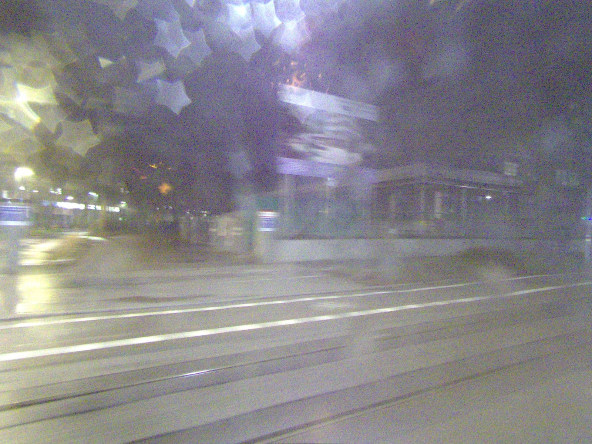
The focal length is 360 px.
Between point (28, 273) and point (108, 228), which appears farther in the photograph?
point (108, 228)

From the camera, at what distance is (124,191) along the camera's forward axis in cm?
4229

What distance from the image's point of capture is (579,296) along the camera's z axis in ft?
25.2

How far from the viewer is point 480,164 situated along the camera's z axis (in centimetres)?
3395

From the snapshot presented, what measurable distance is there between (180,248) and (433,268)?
1238cm

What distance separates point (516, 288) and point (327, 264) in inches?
233

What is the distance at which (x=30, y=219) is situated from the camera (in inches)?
412

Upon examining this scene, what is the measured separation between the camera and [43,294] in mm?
7828

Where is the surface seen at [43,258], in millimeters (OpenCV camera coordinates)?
(-8117, 1141, 12126)

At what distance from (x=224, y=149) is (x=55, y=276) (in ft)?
110

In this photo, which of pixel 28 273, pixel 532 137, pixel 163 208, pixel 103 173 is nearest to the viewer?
pixel 28 273

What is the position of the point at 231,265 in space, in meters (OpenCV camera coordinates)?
(-2.14, 1.41, 12.28)

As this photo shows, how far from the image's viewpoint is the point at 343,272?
11.3m

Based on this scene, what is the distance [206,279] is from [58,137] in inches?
556

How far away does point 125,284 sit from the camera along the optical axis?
909cm

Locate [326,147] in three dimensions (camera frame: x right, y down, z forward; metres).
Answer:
(1.34, -3.07, 15.71)

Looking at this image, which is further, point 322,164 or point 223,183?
point 223,183

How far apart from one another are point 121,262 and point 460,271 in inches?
442

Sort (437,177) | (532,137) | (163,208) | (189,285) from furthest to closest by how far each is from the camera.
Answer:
(163,208) > (437,177) > (532,137) > (189,285)

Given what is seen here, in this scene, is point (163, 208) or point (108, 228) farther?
point (163, 208)

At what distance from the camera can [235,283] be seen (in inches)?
374

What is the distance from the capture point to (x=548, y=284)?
9509mm

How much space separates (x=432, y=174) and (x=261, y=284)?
21402 mm
